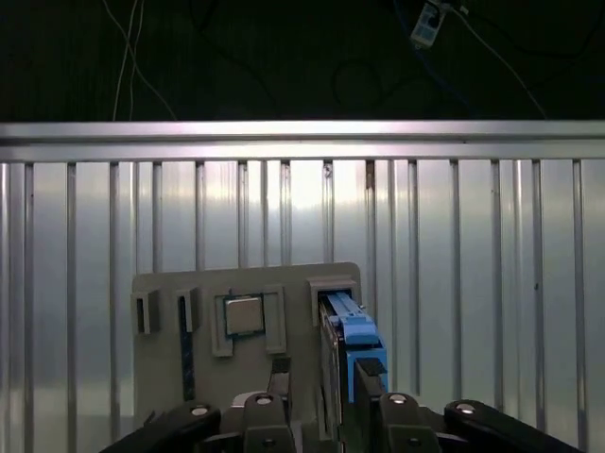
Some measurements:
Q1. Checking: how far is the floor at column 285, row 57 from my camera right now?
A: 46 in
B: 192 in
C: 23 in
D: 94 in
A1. A

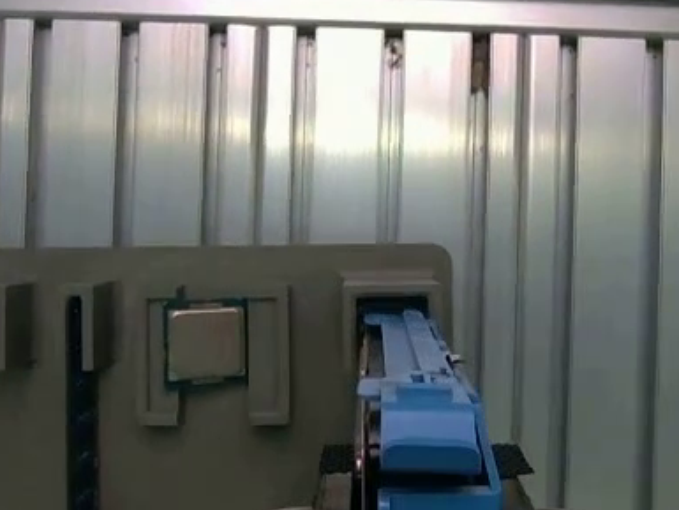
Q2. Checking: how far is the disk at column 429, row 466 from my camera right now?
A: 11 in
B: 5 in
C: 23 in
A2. B

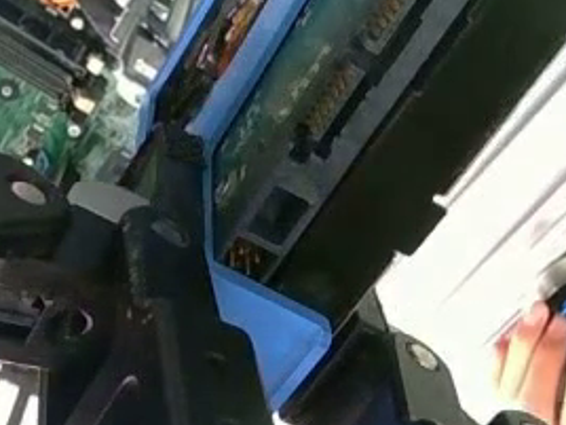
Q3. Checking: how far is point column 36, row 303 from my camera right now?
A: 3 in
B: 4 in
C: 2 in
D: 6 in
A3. B

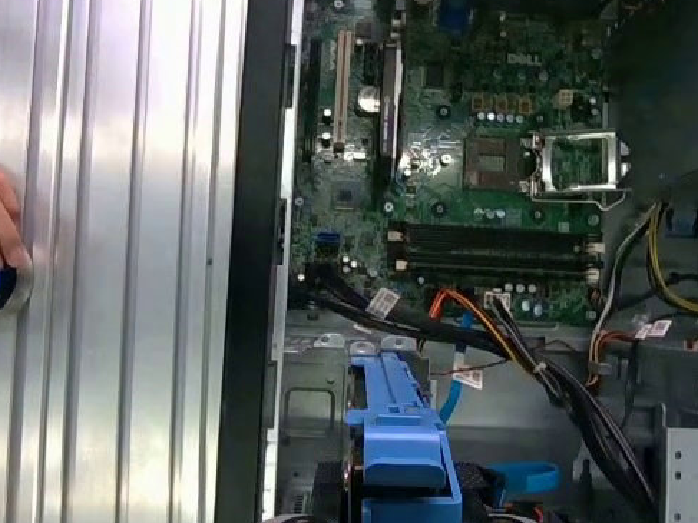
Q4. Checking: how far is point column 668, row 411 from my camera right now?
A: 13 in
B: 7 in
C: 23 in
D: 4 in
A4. A

